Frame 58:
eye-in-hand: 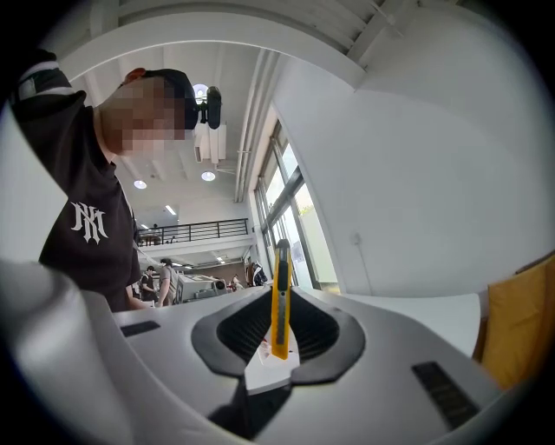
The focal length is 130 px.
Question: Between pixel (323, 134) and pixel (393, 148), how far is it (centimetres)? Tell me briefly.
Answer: That's roughly 87 cm.

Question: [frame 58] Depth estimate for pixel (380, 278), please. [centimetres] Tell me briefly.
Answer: About 91 cm.

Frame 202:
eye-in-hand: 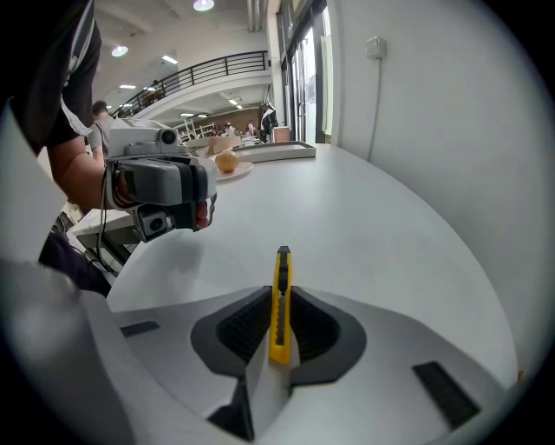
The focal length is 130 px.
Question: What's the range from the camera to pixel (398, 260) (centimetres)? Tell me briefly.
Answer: Approximately 13 cm.

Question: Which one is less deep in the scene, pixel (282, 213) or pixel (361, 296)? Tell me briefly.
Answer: Pretty sure it's pixel (361, 296).

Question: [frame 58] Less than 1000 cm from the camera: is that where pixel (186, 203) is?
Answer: yep

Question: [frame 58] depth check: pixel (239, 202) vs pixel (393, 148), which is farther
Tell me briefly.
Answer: That's pixel (239, 202).

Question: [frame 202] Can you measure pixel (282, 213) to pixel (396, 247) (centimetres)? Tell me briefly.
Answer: Best guess: 18 cm.

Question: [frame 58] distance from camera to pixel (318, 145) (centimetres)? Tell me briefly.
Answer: Depth: 145 cm.

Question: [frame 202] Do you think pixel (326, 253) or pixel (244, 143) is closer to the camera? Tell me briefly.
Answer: Pixel (326, 253) is closer.

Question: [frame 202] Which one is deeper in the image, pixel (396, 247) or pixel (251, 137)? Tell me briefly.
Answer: Pixel (251, 137) is deeper.

